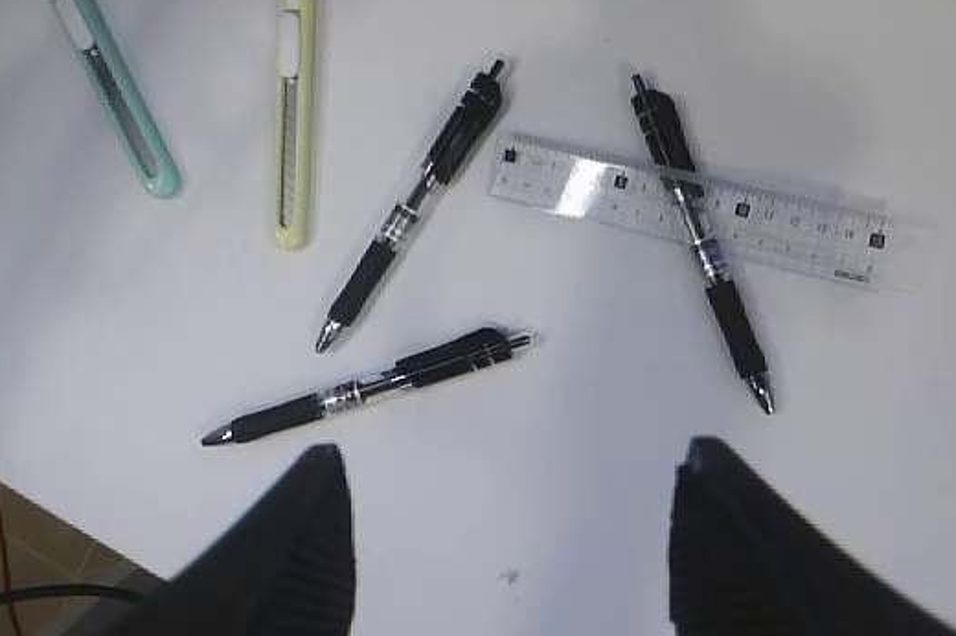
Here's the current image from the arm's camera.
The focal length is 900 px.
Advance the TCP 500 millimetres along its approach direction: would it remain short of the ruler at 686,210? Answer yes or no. no
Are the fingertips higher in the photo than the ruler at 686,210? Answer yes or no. No.
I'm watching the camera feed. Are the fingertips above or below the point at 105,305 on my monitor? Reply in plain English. In the photo, the fingertips are below the point at 105,305.
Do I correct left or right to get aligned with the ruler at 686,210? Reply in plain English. Horizontally, the ruler at 686,210 is offset from the gripper to the right.
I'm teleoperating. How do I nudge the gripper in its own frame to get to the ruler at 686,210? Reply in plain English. In the end effector's own frame, reaching the ruler at 686,210 takes a move of 77 millimetres right, 53 millimetres down and 241 millimetres forward.
